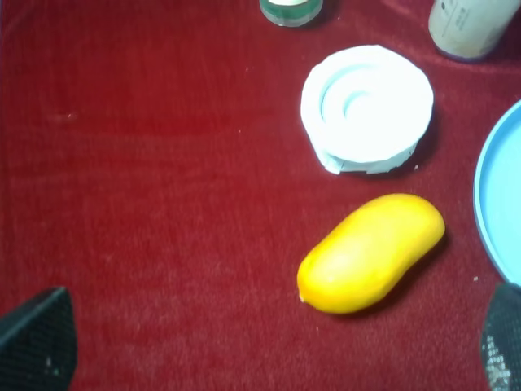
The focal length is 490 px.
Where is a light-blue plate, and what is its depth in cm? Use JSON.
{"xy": [501, 195], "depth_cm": 39.9}
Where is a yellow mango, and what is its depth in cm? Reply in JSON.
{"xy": [371, 253], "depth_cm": 34.5}
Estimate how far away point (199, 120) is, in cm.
44.1
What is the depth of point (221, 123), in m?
0.439
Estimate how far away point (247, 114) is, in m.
0.440
